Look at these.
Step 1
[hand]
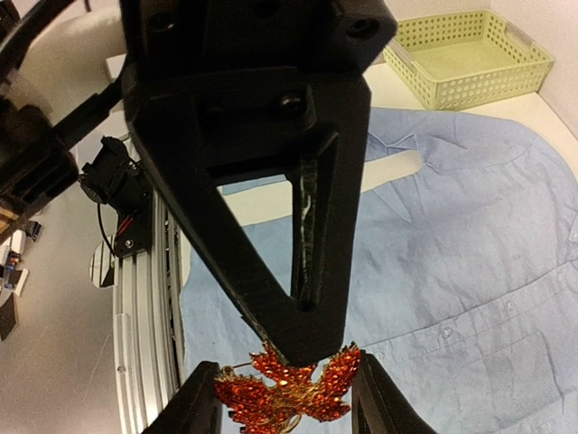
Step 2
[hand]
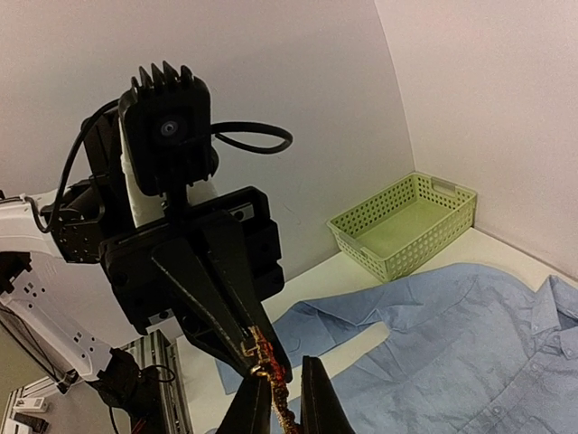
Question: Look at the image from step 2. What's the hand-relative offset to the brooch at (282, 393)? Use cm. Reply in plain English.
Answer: 0.0 centimeters to the right, 0.8 centimeters down and 0.2 centimeters back from the fingertips.

